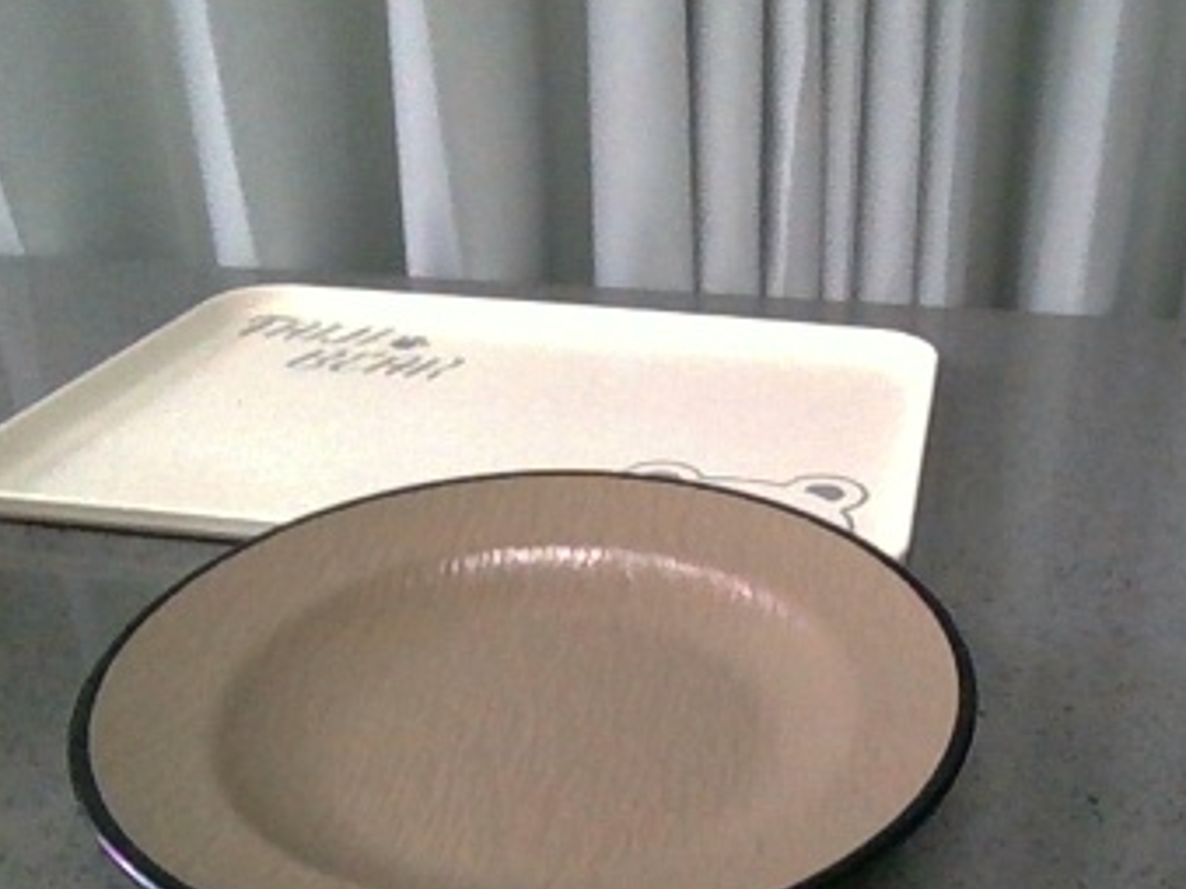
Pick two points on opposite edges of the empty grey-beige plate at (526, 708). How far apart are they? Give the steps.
Real span ≈ 21.4 cm
Opposite edges: (68, 756), (975, 691)
Span in pixels = √((975 − 68)² + (756 − 691)²) = 909 px
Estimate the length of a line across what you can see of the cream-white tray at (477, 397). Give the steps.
Real span ≈ 38.4 cm
Opposite edges: (31, 404), (926, 431)
Span in pixels = √((926 − 31)² + (431 − 404)²) = 895 px
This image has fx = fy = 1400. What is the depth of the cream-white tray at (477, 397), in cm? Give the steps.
Depth = focal length × real span / span in pixels = 1400 × 38.4 / 895 = 60.1 cm
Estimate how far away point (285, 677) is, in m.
0.38
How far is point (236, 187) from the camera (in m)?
0.78
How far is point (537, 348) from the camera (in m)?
0.70
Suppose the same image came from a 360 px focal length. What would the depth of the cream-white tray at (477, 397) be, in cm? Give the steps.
Depth = focal length × real span / span in pixels = 360 × 38.4 / 895 = 15.4 cm
